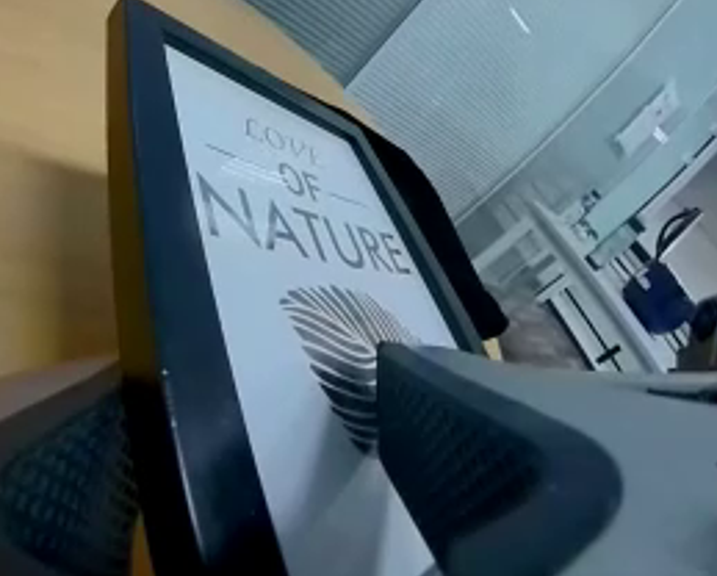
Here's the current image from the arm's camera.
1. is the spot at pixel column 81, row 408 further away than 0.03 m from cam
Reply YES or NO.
YES
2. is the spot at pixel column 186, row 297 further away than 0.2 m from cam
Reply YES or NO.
NO
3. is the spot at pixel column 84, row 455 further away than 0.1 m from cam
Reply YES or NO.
NO
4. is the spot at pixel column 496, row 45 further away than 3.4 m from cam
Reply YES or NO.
NO
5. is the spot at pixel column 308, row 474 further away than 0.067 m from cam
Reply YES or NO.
YES
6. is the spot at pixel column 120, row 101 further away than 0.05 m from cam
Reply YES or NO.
YES
